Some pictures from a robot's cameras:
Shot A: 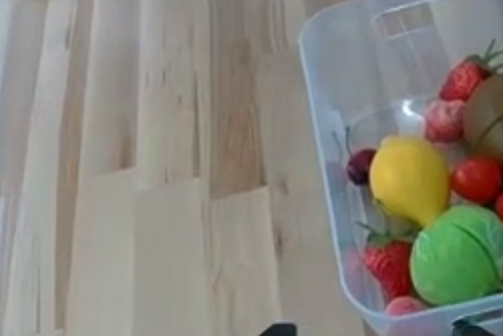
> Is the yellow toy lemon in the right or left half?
right
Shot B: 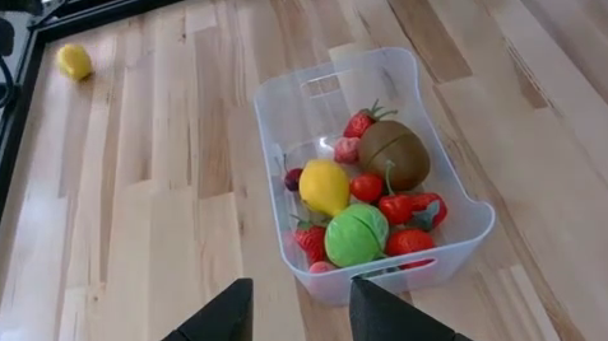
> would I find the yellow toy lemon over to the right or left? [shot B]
left
